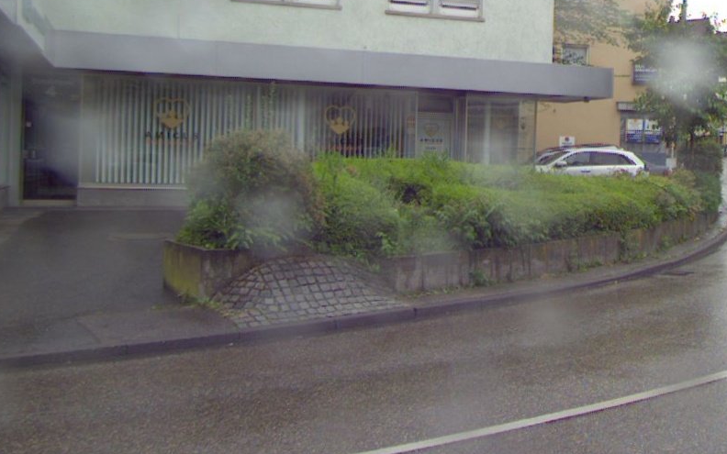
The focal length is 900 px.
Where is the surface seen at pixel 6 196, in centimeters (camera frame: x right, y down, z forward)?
(-668, -58, 1801)

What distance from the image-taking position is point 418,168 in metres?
13.2

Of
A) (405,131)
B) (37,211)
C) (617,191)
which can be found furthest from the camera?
(405,131)

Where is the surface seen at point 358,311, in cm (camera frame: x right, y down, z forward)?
(-3, 81, 930)

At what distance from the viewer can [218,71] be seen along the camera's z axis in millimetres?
18737

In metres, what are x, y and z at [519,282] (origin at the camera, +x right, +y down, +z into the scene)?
(1.94, 0.66, 11.10)

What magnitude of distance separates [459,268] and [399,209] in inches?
39.2

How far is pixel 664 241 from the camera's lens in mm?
14995

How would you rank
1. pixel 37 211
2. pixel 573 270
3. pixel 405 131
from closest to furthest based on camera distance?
1. pixel 573 270
2. pixel 37 211
3. pixel 405 131

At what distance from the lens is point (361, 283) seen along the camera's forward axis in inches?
391

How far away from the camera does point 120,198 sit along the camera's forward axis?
1860cm

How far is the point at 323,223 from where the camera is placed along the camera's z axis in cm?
1022

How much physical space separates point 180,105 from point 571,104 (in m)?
18.7

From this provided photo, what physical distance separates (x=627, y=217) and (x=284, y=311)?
6.87 metres

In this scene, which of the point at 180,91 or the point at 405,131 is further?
the point at 405,131

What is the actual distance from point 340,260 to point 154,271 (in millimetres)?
2112

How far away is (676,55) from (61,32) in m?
12.4

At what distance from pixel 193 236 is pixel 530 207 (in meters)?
4.59

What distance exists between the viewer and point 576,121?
109 ft

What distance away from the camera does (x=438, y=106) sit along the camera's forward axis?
20.7 meters

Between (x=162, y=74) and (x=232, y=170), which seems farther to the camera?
(x=162, y=74)

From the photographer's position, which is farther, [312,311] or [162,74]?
[162,74]

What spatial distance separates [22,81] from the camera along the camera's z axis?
21489 millimetres
